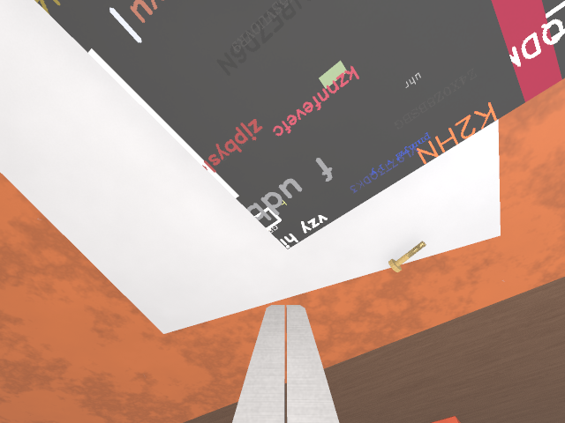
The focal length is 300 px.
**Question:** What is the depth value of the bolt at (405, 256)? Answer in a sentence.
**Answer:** The depth is 20.2 centimeters.

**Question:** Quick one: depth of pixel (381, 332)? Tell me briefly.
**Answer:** Close to 25.8 centimeters.

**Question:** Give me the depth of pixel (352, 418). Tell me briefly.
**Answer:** Close to 184.4 centimeters.

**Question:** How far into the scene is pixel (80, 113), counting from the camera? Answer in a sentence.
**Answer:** The camera is 15.4 centimeters from pixel (80, 113).

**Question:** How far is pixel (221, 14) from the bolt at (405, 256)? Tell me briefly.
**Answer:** Best guess: 17.5 centimeters.

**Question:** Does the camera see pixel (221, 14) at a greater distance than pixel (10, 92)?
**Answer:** Nope

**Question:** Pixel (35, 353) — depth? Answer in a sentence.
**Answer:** It's roughly 26.7 centimeters from the lens.

